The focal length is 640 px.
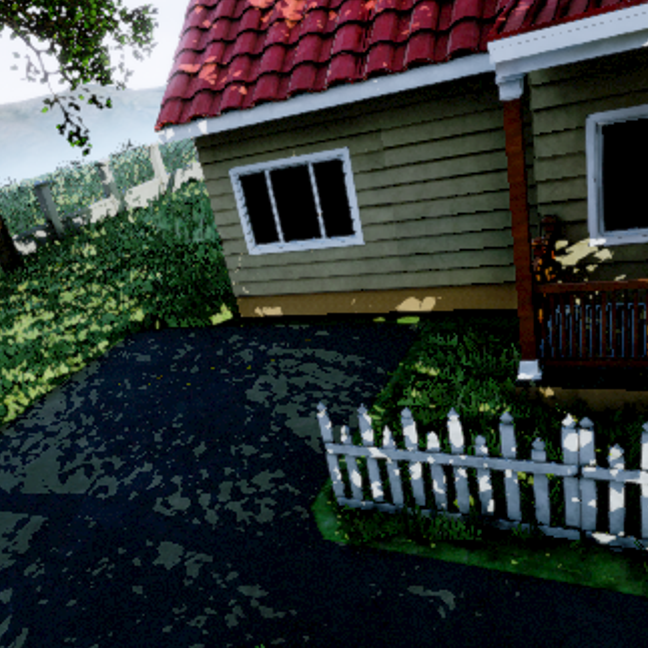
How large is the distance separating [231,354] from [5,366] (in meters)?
4.20

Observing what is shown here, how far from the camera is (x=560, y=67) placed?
23.3ft

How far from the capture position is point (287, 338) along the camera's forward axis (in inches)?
383

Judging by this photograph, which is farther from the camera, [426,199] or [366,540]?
[426,199]

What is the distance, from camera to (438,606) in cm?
469

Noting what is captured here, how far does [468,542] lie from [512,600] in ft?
2.18

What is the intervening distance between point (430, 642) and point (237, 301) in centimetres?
753

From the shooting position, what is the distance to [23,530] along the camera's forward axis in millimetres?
6403

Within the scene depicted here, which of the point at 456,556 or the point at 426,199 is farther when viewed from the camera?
the point at 426,199

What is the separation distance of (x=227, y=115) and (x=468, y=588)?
7.02 m

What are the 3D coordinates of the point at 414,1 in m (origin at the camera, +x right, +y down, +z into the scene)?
(1.03, -3.91, 8.34)

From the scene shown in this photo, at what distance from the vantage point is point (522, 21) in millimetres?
5513

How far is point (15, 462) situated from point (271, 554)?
429cm

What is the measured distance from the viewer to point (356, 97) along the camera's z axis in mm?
8424

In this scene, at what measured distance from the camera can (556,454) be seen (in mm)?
6057

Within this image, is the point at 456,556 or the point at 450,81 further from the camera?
the point at 450,81

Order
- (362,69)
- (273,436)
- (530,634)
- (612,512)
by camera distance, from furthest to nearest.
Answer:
1. (362,69)
2. (273,436)
3. (612,512)
4. (530,634)

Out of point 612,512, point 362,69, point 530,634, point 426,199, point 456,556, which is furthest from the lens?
point 426,199

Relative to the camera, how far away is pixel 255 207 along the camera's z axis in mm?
10248

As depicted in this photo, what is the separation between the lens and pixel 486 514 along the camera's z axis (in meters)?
5.27

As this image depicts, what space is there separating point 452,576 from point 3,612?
154 inches

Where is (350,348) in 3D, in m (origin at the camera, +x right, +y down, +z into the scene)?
(0.31, 0.36, 8.95)

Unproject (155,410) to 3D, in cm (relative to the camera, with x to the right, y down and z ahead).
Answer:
(-229, 117, 834)
